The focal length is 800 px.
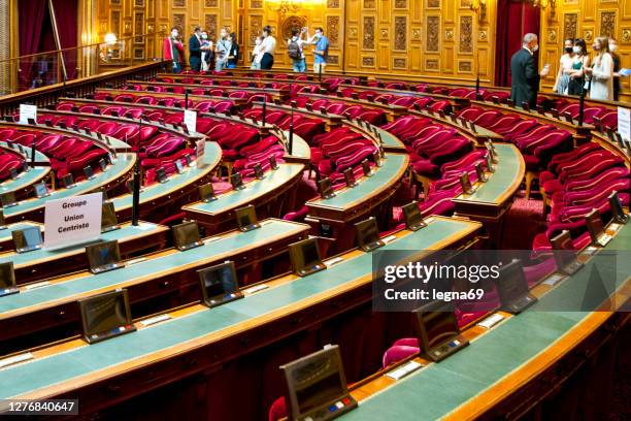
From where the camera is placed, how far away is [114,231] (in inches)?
204

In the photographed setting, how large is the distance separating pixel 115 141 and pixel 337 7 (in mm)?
9098

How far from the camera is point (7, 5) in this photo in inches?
712

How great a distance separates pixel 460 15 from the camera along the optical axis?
52.9 feet

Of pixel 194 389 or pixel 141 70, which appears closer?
pixel 194 389

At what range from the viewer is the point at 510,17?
15.5m

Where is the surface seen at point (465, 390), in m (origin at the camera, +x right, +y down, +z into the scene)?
(0.47, 0.57, 2.53)

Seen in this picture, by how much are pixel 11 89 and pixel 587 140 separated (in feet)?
39.1

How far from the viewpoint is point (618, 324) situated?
3.20 m

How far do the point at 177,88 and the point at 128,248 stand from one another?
10.5 m

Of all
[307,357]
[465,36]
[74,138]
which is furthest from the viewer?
[465,36]

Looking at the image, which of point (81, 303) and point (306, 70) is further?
point (306, 70)

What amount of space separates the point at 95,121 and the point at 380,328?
9.23 metres

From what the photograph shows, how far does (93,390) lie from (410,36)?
15126 millimetres

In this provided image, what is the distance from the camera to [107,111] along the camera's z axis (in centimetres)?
1320

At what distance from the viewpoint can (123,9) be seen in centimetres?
1961

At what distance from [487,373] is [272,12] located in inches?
669

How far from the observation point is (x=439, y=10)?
16.4 meters

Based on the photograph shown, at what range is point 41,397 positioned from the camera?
8.31 ft

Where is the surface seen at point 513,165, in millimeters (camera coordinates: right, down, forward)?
(1706, -385, 6875)

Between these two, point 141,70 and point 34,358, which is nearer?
point 34,358

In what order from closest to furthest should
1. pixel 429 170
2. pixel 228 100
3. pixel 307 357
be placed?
pixel 307 357 → pixel 429 170 → pixel 228 100

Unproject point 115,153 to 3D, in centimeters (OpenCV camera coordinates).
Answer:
(-233, -67, 936)
